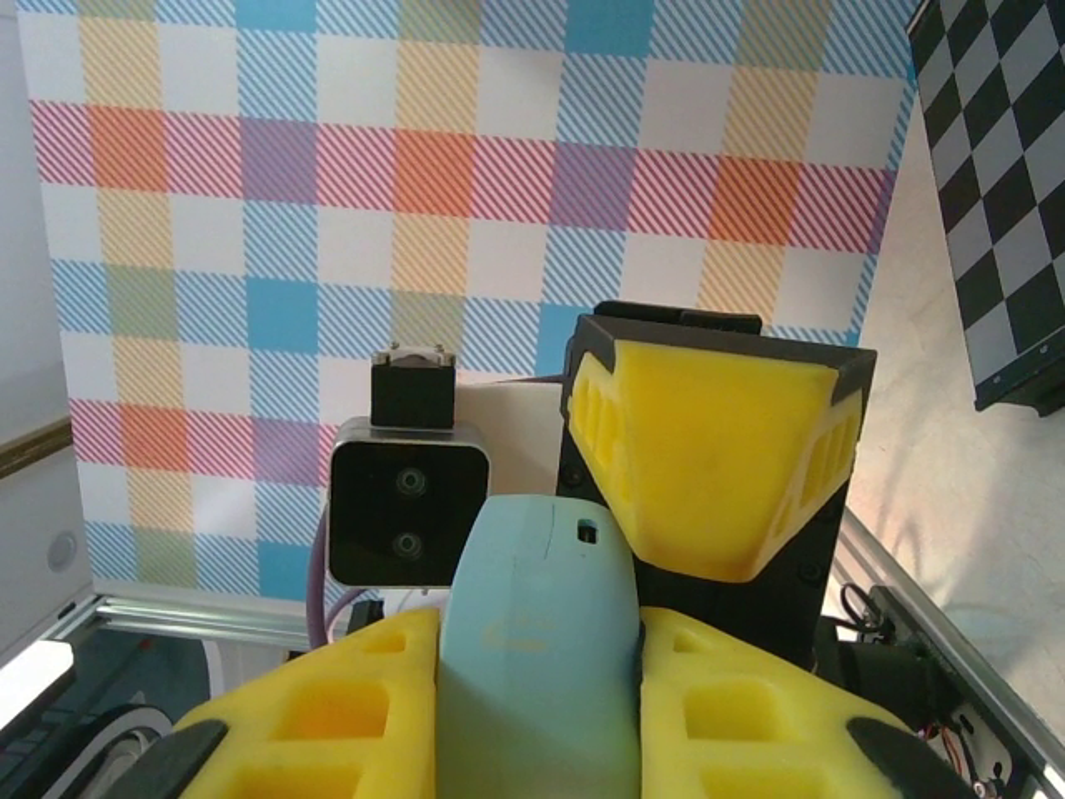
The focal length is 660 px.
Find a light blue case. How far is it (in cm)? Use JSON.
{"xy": [538, 681], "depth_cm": 7.3}
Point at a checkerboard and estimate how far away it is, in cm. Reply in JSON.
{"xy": [989, 62], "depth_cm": 43.8}
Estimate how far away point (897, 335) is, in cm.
60.0
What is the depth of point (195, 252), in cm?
76.2
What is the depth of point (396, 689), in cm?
6.9
